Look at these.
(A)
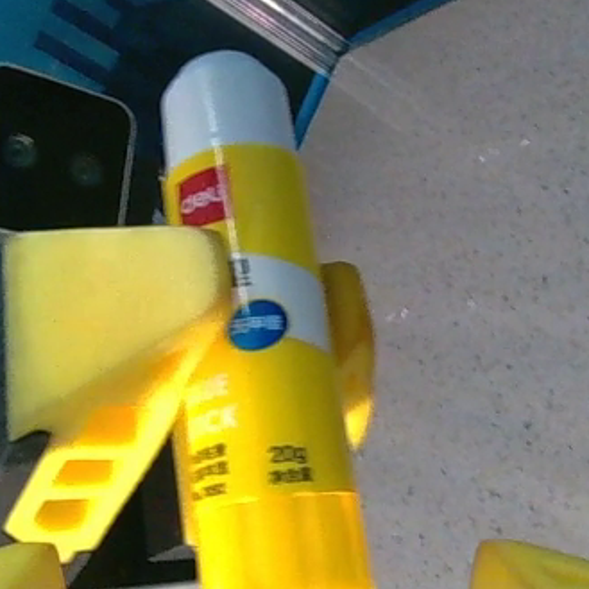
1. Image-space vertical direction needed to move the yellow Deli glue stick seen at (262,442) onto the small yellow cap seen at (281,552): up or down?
down
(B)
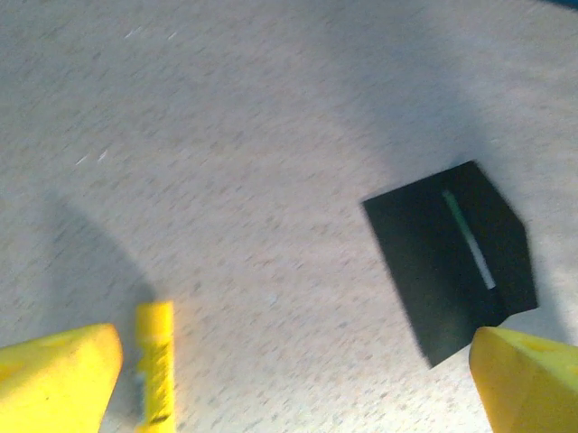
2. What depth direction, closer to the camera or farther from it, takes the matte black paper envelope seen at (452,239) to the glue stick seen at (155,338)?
closer
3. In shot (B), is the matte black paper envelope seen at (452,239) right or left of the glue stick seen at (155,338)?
right
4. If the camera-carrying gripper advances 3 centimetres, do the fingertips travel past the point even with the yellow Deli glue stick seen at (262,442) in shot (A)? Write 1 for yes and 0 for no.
1
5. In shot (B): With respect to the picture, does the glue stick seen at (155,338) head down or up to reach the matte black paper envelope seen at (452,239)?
up
